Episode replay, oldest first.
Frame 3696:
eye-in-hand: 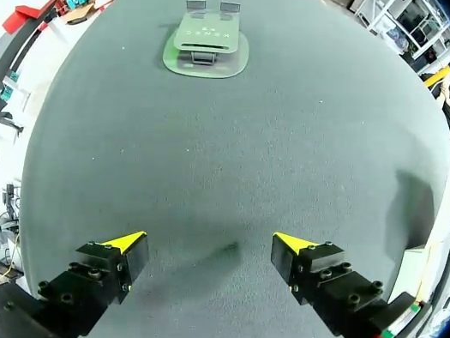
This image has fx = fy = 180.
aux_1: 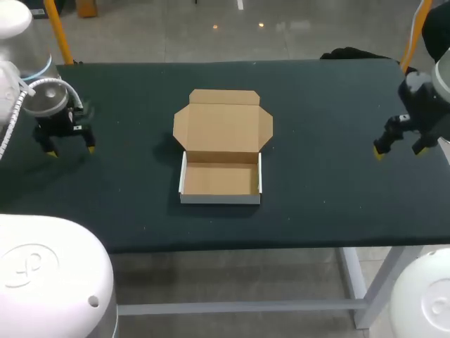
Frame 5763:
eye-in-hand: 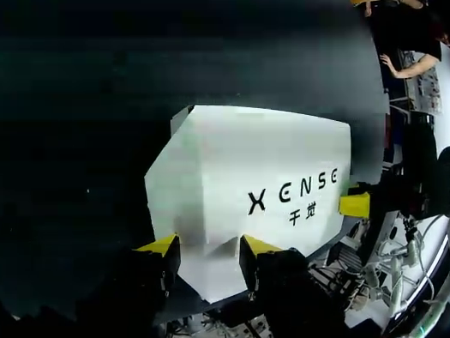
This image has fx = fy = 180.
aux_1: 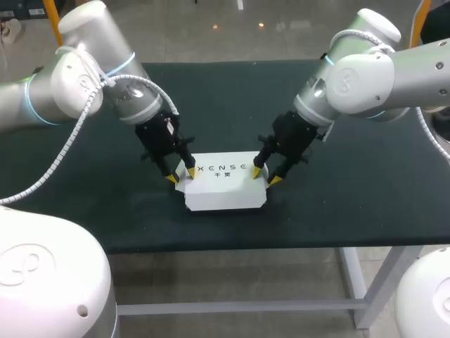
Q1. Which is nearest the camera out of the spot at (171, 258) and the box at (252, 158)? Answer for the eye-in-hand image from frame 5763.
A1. The spot at (171, 258)

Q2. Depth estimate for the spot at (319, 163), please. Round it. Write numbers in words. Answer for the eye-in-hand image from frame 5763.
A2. Fifteen centimetres

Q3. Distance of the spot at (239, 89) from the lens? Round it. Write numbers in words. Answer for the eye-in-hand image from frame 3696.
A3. Fifteen centimetres

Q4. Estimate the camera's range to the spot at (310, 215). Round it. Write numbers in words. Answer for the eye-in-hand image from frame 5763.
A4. Fifteen centimetres

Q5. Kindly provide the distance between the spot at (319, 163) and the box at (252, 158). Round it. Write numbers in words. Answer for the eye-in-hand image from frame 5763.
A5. Eight centimetres

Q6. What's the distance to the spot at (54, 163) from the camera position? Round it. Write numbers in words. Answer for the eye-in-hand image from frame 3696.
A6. Twelve centimetres

